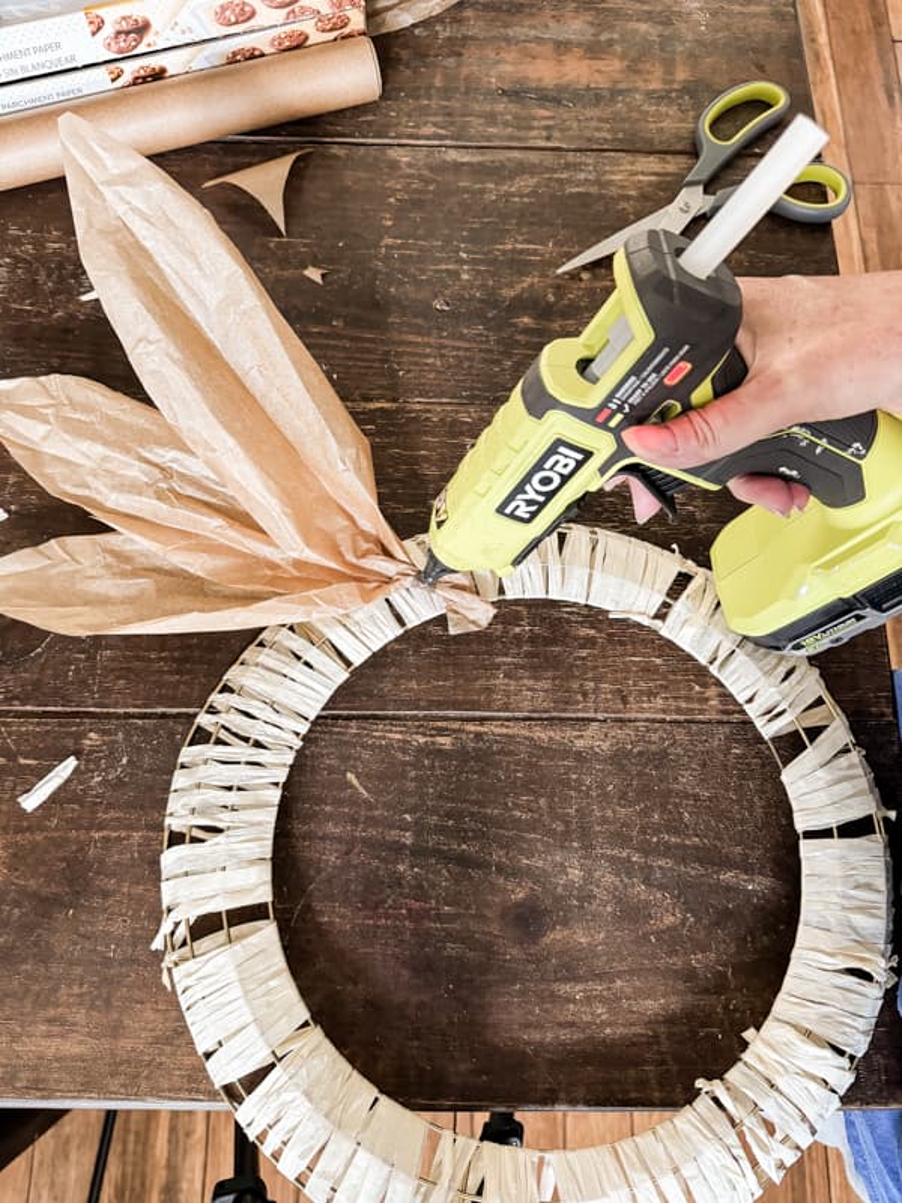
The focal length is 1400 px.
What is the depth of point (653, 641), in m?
0.795
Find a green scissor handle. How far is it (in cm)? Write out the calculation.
Position in the image: (806, 206)
Opposite edges: (708, 209), (851, 191)
Size in the image = √((851 − 708)² + (209 − 191)²) = 144 px
Real size ≈ 8.8 cm
Depth = focal length × real size ÷ size in the image = 1400 × 8.8 ÷ 144 = 85.6 cm
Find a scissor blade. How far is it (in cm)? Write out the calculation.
Position in the image: (651, 221)
Opposite edges: (556, 272), (705, 197)
Size in the image = √((705 − 556)² + (272 − 197)²) = 167 px
Real size ≈ 10.1 cm
Depth = focal length × real size ÷ size in the image = 1400 × 10.1 ÷ 167 = 84.7 cm
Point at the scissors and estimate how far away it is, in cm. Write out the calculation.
Position in the image: (720, 158)
Opposite edges: (558, 269), (835, 167)
Size in the image = √((835 − 558)² + (269 − 167)²) = 295 px
Real size ≈ 18.1 cm
Depth = focal length × real size ÷ size in the image = 1400 × 18.1 ÷ 295 = 85.9 cm
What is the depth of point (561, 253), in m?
0.856
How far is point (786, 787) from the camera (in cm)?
76.8
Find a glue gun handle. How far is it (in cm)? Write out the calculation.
Position in the image: (808, 459)
Opposite edges: (689, 469), (869, 451)
Size in the image = √((869 − 689)² + (469 − 451)²) = 181 px
Real size ≈ 8.9 cm
Depth = focal length × real size ÷ size in the image = 1400 × 8.9 ÷ 181 = 68.8 cm
